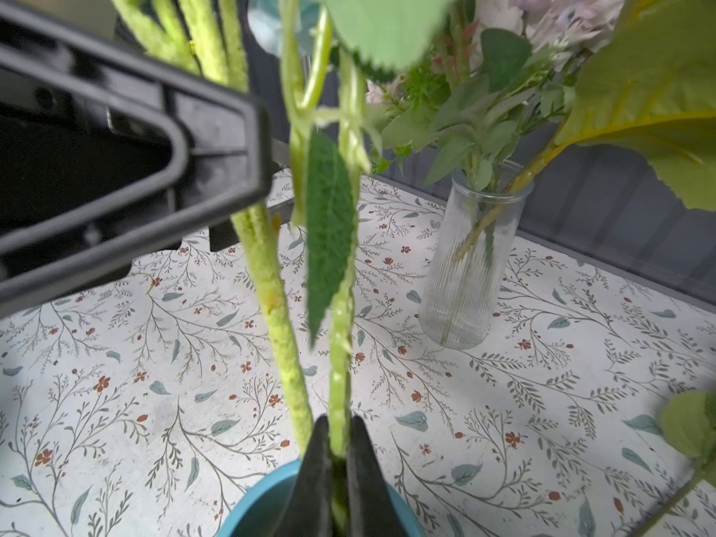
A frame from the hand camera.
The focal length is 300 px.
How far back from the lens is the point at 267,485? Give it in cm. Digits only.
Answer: 10.1
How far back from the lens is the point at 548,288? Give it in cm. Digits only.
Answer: 44.3
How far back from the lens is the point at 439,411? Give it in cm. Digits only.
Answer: 33.1
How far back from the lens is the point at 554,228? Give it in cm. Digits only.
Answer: 52.7
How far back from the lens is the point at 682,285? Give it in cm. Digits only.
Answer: 45.1
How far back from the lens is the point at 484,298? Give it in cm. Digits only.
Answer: 33.3
